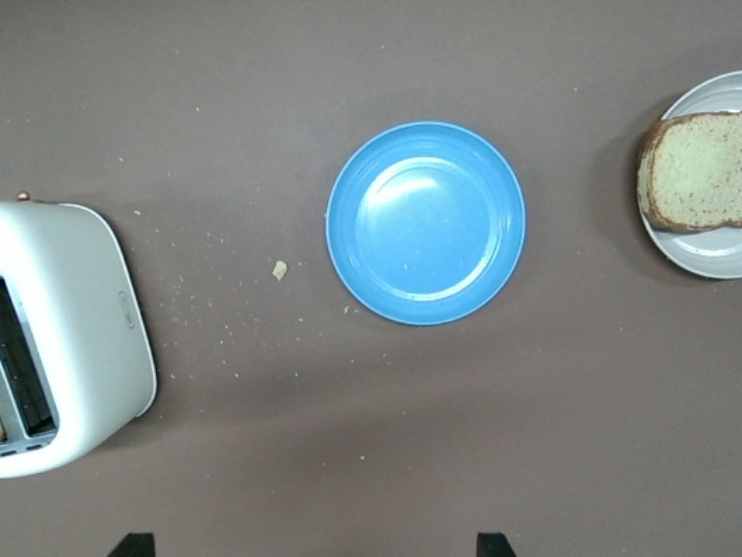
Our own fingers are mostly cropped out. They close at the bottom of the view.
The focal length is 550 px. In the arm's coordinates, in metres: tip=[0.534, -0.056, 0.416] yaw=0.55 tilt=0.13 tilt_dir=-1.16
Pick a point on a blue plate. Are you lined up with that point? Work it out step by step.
Blue plate: at (427, 206)
Going straight down, the gripper lands at: (349, 312)
Error right in the picture ≈ 0.081 m
Error up in the picture ≈ 0.107 m
Picture right, in the arm's axes = (cos(yaw), sin(yaw)) = (cos(0.55), sin(0.55)) = (0.853, 0.523)
Picture up, in the arm's axes = (-sin(yaw), cos(yaw)) = (-0.523, 0.853)
Move = error right × picture right + error up × picture up = 0.081 × (0.853, 0.523) + 0.107 × (-0.523, 0.853) = (0.013, 0.134) m
Target = tip + move = (0.534, -0.056) + (0.013, 0.134) = (0.547, 0.078) m
Distance to move = √(0.013² + 0.134²) = 0.135 m
Lined up (within 0.02 m)? 0.135 ≥ 0.02, so no
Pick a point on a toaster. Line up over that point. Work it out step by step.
Toaster: at (34, 272)
Going straight down, the gripper lands at: (349, 312)
Error right in the picture ≈ -0.237 m
Error up in the picture ≈ 0.062 m
Picture right, in the arm's axes = (cos(yaw), sin(yaw)) = (cos(0.55), sin(0.55)) = (0.853, 0.523)
Picture up, in the arm's axes = (-sin(yaw), cos(yaw)) = (-0.523, 0.853)
Move = error right × picture right + error up × picture up = -0.237 × (0.853, 0.523) + 0.062 × (-0.523, 0.853) = (-0.235, -0.071) m
Target = tip + move = (0.534, -0.056) + (-0.235, -0.071) = (0.299, -0.127) m
Distance to move = √((-0.235)² + (-0.071)²) = 0.245 m
Lined up before moving (within 0.02 m)? 0.245 ≥ 0.02, so no
